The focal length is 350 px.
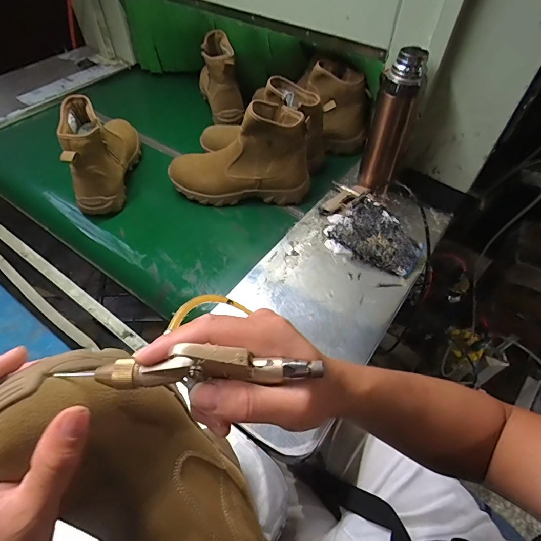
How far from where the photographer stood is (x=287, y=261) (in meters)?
0.609

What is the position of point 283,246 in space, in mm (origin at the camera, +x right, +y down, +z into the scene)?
(24, -43, 629)

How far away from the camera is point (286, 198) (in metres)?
0.703

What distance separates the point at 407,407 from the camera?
0.275 m

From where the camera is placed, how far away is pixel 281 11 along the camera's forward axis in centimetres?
78.8

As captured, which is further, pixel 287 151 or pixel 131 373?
pixel 287 151

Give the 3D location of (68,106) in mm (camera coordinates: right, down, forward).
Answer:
(-363, -295, 622)

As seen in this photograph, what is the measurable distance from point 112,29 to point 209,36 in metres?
0.446

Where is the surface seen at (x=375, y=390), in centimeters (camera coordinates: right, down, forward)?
(7.8, 8.9, 25.7)

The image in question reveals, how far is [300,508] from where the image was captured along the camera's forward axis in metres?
0.503

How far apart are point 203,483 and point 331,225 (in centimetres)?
48.8

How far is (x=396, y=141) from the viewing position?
26.39 inches

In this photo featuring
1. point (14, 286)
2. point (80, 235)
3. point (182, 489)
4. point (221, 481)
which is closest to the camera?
point (182, 489)

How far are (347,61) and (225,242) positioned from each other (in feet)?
1.526

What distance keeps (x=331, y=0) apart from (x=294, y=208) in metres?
0.407

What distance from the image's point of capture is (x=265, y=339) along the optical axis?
8.07 inches

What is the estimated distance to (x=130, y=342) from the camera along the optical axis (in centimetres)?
66.0

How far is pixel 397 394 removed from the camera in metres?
0.270

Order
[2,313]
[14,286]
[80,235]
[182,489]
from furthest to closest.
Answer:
1. [80,235]
2. [14,286]
3. [2,313]
4. [182,489]

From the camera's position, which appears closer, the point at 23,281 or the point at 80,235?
the point at 23,281

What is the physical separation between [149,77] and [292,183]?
774 millimetres

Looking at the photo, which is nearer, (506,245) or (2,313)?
(2,313)

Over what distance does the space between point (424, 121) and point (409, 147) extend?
0.181ft
